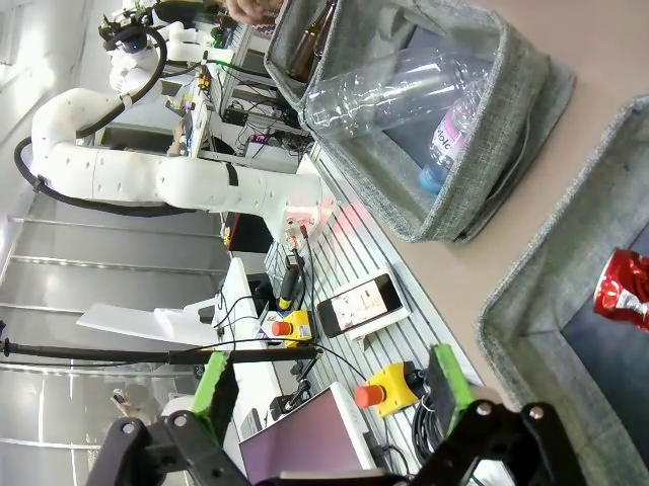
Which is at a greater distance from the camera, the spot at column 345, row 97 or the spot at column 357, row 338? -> the spot at column 357, row 338
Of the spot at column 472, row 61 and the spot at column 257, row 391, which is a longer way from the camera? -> the spot at column 257, row 391
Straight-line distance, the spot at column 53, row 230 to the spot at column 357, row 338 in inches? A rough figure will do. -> 162 in
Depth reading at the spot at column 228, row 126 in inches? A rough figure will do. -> 86 in
